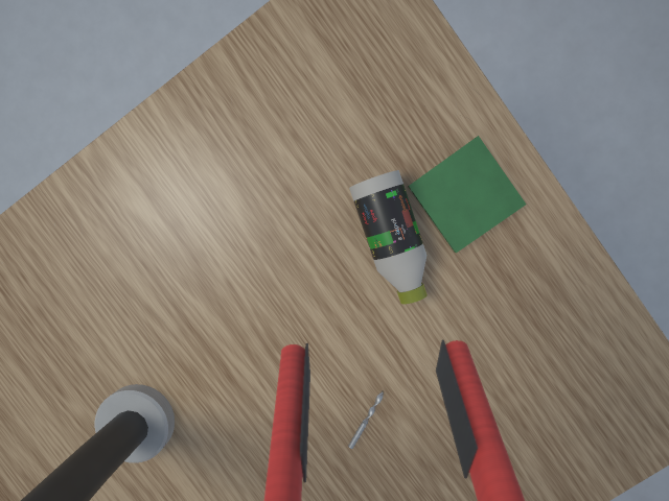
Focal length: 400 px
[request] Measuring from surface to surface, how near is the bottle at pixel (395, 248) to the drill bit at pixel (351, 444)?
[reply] ~11.3 centimeters
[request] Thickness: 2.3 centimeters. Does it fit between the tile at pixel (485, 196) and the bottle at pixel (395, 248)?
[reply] no
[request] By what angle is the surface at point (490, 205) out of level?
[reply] ~0°
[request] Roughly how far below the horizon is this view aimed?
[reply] ~85°
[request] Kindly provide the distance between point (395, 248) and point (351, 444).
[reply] ~24.5 centimeters
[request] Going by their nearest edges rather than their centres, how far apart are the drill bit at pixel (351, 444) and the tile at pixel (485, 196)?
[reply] ~18.3 centimeters
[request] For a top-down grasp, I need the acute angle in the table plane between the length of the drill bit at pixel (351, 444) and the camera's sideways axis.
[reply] ~61°
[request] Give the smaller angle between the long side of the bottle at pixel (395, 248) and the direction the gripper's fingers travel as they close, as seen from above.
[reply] ~72°
